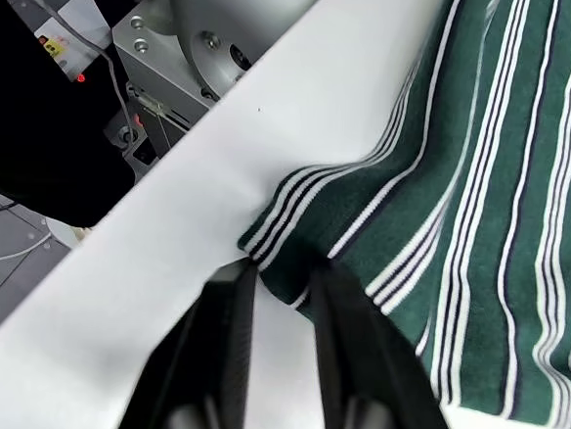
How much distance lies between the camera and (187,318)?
0.07m

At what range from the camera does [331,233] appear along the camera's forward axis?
97 millimetres

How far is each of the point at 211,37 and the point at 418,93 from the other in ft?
0.47

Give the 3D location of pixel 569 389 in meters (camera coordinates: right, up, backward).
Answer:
(0.105, -0.064, -0.102)

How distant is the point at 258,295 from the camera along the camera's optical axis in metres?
0.10

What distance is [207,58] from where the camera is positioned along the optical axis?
0.21 metres

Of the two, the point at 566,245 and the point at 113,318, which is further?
the point at 566,245

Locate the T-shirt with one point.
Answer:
(471, 167)

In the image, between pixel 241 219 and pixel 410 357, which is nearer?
pixel 410 357

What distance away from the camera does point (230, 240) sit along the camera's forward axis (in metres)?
0.10

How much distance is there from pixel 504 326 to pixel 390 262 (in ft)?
0.19

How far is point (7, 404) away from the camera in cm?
7.9

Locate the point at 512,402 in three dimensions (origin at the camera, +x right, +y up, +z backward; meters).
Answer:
(0.081, -0.067, -0.100)

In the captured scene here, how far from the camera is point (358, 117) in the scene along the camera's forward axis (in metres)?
0.13

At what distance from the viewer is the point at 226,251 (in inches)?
4.01

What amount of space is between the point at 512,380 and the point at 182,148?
0.477 ft

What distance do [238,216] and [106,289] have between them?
46mm
